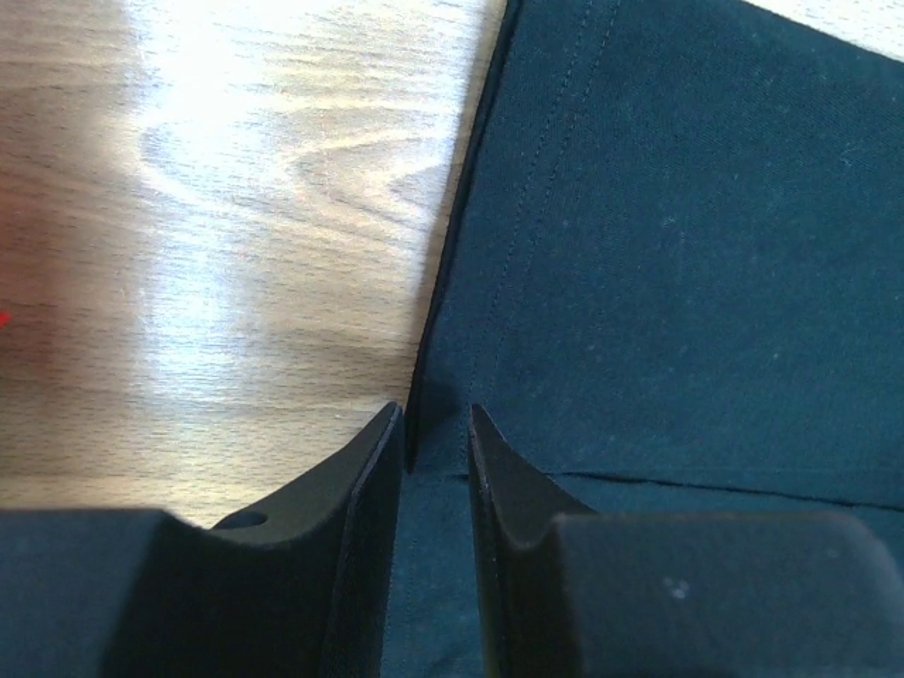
the black cloth near (667, 307) L/R of the jaws: Right.
fingertip advance needed to reach the black cloth near (667, 307): 3.4 centimetres.
